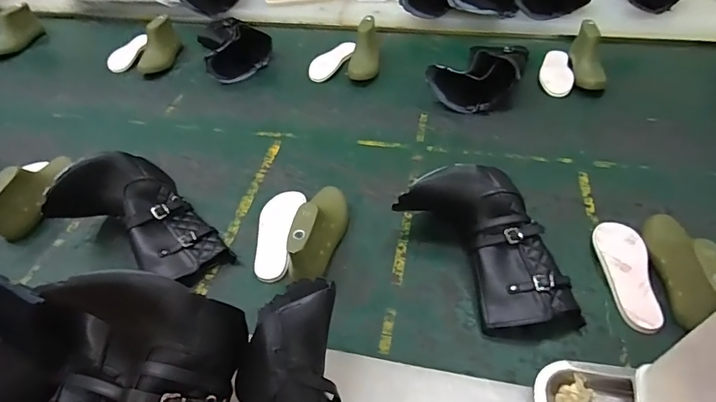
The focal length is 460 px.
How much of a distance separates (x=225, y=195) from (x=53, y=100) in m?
0.51

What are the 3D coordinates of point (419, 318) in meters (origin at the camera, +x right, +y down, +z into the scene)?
(0.079, 0.151, 0.583)

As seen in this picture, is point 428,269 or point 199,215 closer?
point 428,269

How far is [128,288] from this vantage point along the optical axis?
0.36 meters

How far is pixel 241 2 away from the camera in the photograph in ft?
3.89

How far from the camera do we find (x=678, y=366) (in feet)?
1.22

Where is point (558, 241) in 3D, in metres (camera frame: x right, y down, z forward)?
(0.291, 0.059, 0.665)

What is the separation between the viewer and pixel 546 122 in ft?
2.81

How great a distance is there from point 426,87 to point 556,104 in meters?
0.26

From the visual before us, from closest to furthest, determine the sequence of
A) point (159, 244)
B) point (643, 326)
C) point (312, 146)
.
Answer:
1. point (643, 326)
2. point (159, 244)
3. point (312, 146)

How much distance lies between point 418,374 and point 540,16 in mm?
894

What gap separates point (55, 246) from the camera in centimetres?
70.3

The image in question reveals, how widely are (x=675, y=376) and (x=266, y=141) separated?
2.289ft

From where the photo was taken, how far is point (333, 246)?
64.7 centimetres

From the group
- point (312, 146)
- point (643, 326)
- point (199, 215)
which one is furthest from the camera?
point (312, 146)

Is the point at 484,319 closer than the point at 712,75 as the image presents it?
Yes

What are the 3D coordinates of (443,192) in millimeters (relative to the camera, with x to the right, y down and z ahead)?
(115, -11, 612)

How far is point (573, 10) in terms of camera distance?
1042 mm

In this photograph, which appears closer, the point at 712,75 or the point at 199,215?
the point at 199,215

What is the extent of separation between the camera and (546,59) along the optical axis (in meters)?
1.00

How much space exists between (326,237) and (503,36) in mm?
736

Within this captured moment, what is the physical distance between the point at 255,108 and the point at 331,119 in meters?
0.17

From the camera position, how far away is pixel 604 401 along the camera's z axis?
17.59 inches
